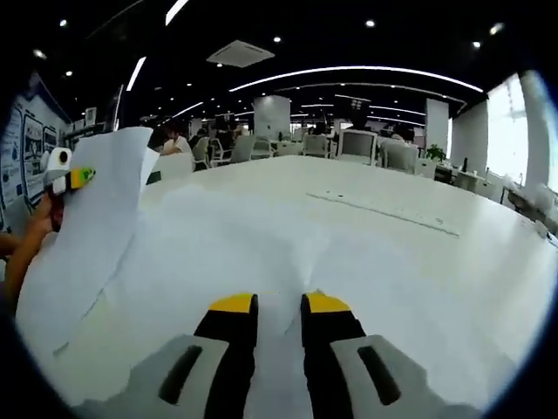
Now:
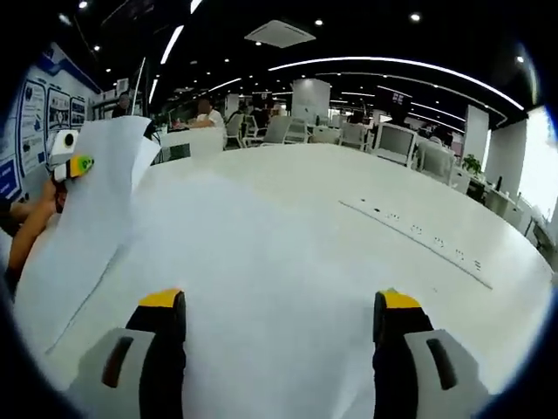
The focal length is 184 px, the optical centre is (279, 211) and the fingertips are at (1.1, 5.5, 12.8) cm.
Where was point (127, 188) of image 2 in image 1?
[134, 193]
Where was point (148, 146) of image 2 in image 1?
[151, 154]
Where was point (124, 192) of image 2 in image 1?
[129, 198]
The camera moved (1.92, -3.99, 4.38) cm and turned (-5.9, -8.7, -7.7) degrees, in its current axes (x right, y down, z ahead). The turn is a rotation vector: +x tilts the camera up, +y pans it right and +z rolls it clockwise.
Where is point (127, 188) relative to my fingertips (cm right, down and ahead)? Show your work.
Match in image 1: (134, 193)
Lens distortion: too large to triangulate
Depth: about 13.8 cm
Right of the camera: about -15.3 cm
Down from the camera: about -2.3 cm
From the fingertips = (right, down, depth) - fingertips = (-15.3, -2.3, 13.8) - (1.1, 5.5, 12.8) = (-16.4, -7.8, 1.0) cm
Is that point where the fingertips would close? no
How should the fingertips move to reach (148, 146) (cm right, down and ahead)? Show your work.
Match in image 1: (151, 154)
Lens distortion: large, but it mostly cancels out here
With the camera's turn undone = (151, 154) rotated by (5.9, 8.7, 7.7) degrees = (194, 124)
Parallax in x = 194 - 148 = 46 px
Pixels from centre = 194 - 279 = -85 px
Depth = (focal length * move right - pixels from centre * move ahead) / parallax = (184 * 1.92 - (-85) * 4.38) / 46 = (353.28 - (-372.3)) / 46 = 725.58 / 46 = 15.8 cm
Right of the camera: about -14.6 cm
Down from the camera: about -7.4 cm
From the fingertips = (right, down, depth) - fingertips = (-14.6, -7.4, 15.8) - (1.1, 5.5, 12.8) = (-15.7, -12.9, 3.0) cm
Is that point where the fingertips would close? no
